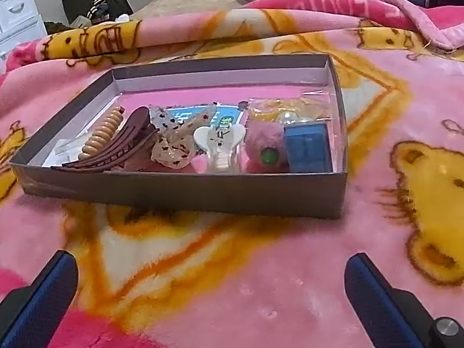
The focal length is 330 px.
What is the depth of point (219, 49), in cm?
54.1
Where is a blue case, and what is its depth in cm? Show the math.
Position in the image: (304, 147)
Opposite edges: (285, 151), (329, 145)
Apparent span = √((329 − 285)² + (151 − 145)²) = 44 px
Actual span ≈ 3.2 cm
Distance = focal length × actual span / apparent span = 330 × 3.2 / 44 = 24.0 cm
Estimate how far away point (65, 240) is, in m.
0.245
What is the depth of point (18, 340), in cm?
6.6
